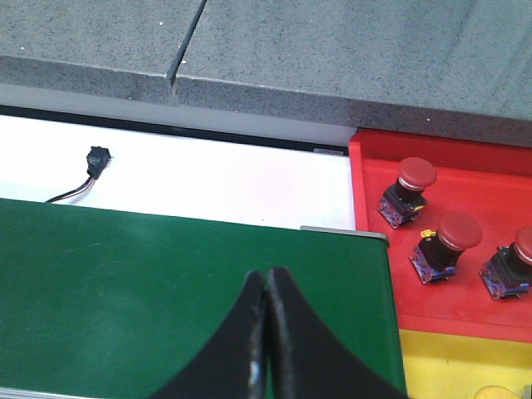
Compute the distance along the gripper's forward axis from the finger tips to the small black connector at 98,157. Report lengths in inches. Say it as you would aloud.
Fourteen inches
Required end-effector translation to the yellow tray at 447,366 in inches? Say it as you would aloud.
Six inches right, eight inches down, seven inches forward
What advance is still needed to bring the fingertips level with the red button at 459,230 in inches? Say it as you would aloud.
Nine inches
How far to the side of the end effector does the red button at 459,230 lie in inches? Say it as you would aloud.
Seven inches right
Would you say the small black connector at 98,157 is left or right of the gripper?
Left
